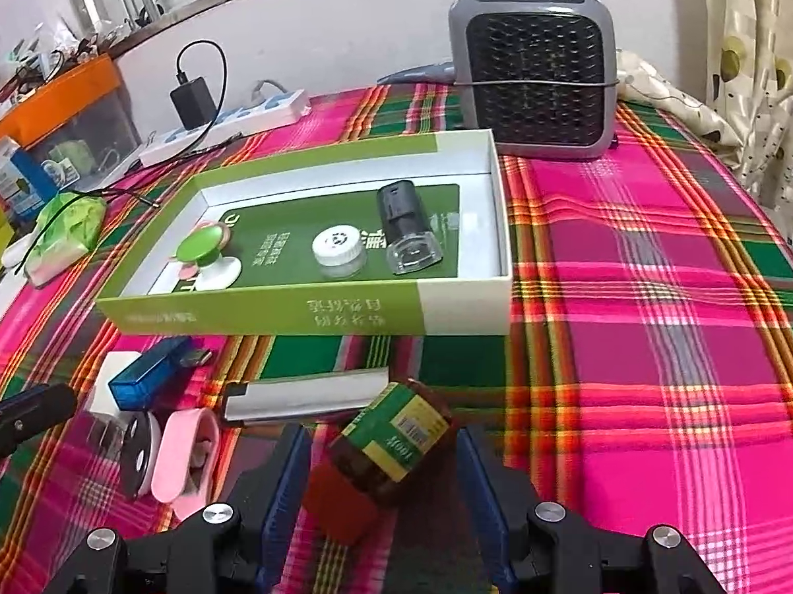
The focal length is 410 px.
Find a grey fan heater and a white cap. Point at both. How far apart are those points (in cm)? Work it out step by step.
Grey fan heater: pixel (534, 53), depth ≈ 20.4 cm
White cap: pixel (336, 246), depth ≈ 20.8 cm
Difference across the image ≈ 18.4 cm
Depth difference = 20.8 - 20.4 = 0.4 cm
Distance = √(difference across the image² + depth difference²) = √(18.4² + 0.4²) = 18.4 cm
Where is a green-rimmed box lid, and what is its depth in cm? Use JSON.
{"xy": [274, 201], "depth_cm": 29.4}
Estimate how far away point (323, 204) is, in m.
0.274
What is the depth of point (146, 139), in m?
0.647
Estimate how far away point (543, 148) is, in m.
0.253
